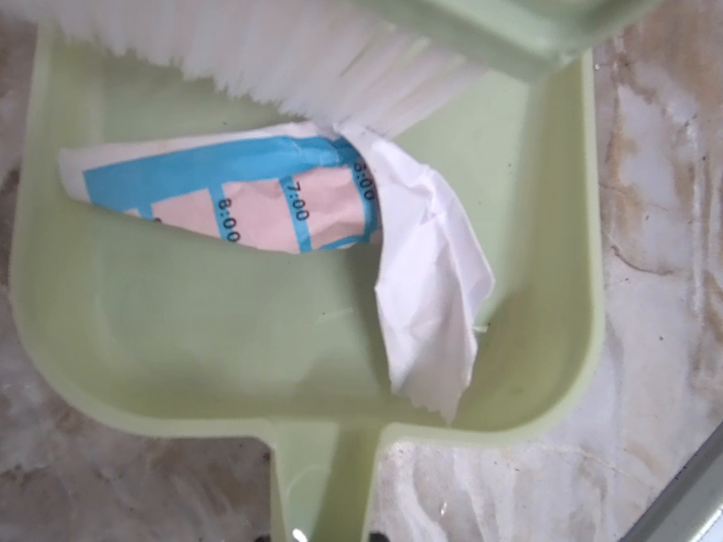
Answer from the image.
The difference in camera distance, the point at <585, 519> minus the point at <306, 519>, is 0.06 m.
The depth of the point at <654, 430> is 0.14 m.
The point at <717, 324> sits 0.15 m from the camera.
